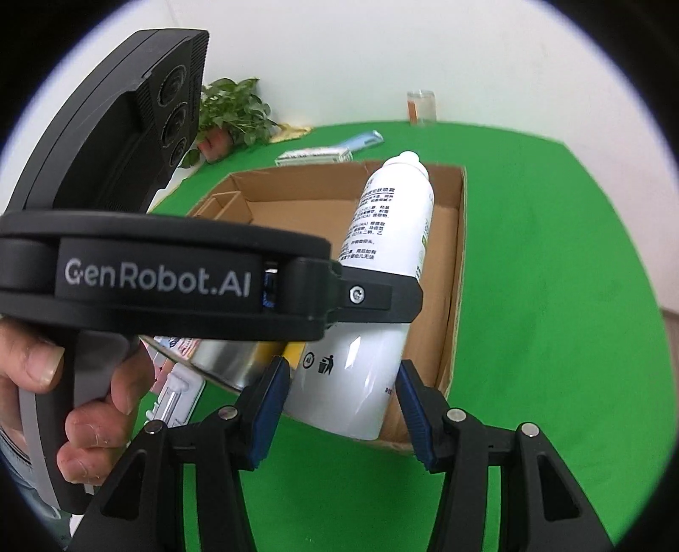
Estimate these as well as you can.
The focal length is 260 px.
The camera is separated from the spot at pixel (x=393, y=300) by 10.2 cm.
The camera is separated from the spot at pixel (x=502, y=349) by 23.1 cm.
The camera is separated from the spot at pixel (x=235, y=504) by 4.2 cm.
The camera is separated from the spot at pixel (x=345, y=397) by 10.3 cm.
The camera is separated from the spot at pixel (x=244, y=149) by 90.5 cm.
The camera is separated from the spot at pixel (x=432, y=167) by 31.9 cm.
